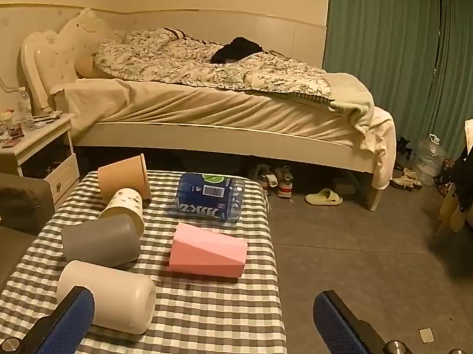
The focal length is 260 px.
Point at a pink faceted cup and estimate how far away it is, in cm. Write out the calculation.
Pixel: (207, 252)
Edge pixels: (171, 246), (245, 259)
Size in pixels = √((245 − 171)² + (259 − 246)²) = 75 px
True size ≈ 9.6 cm
Depth = focal length × true size / size in pixels = 260 × 9.6 / 75 = 33.3 cm
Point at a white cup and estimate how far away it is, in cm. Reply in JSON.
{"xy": [111, 299], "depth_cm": 25.2}
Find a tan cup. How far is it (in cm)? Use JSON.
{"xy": [124, 179], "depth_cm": 44.0}
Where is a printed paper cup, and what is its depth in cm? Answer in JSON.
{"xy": [124, 205], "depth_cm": 36.9}
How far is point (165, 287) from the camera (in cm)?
34.1
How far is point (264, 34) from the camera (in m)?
2.119
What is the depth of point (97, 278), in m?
0.263
